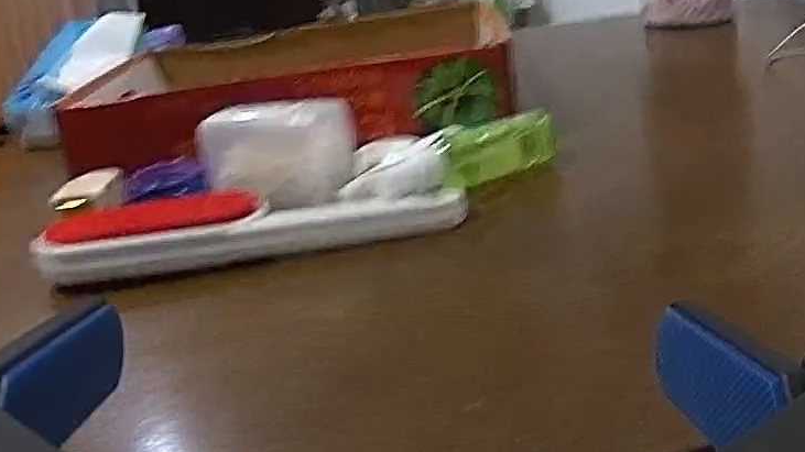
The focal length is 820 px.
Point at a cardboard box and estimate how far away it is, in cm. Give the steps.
Pixel: (411, 70)
Endpoints: (59, 127), (510, 56)
Apparent span = √((510 - 59)² + (127 - 56)²) = 457 px
Physical span ≈ 31.6 cm
Depth = focal length × physical span / apparent span = 820 × 31.6 / 457 = 56.7 cm
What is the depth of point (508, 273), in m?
0.373
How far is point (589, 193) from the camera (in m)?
0.450
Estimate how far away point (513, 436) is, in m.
0.254
